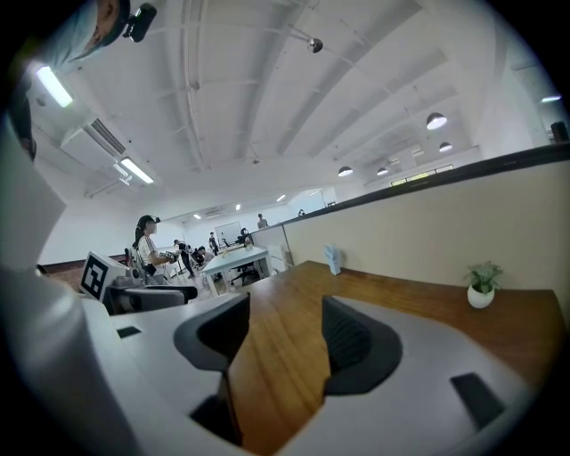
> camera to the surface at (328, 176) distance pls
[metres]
4.98 metres
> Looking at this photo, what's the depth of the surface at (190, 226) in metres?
4.76 metres
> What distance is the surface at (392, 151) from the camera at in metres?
4.15 metres
